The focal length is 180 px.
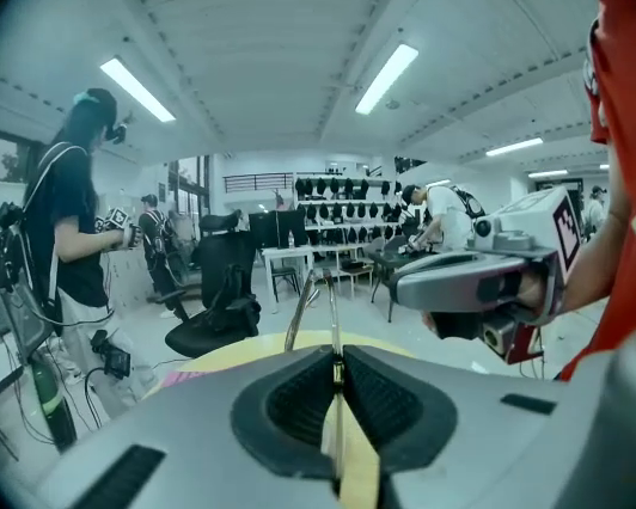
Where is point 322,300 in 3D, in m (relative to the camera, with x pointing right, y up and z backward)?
(0.057, -0.679, -2.606)

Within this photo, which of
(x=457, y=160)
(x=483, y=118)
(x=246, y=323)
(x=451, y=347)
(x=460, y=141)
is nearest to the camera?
(x=246, y=323)

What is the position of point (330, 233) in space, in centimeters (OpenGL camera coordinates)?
(21.6, 36.5, -310.5)

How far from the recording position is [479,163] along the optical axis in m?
3.386

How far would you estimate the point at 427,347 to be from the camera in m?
1.335

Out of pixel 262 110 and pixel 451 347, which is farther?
pixel 262 110

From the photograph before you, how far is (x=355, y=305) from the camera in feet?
7.552

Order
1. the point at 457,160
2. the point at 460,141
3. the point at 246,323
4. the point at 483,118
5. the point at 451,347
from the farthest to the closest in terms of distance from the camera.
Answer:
the point at 457,160 → the point at 460,141 → the point at 483,118 → the point at 451,347 → the point at 246,323

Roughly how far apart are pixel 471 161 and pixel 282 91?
4.677 m

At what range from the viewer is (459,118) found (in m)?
1.939

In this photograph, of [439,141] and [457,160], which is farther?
[457,160]

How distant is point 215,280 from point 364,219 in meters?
2.600

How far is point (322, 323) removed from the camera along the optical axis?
204.3 cm

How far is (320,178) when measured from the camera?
2.898 m

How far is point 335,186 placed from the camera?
2.918 metres

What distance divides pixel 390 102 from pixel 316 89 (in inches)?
40.53

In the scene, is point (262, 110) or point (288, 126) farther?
point (288, 126)

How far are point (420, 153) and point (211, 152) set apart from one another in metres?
4.560

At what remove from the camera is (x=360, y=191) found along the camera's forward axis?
3.030 meters

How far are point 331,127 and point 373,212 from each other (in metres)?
1.800

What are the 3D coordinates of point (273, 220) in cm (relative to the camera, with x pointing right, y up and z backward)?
(-57.0, 43.0, -224.4)

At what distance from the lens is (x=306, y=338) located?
480mm

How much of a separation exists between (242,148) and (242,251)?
295.0cm
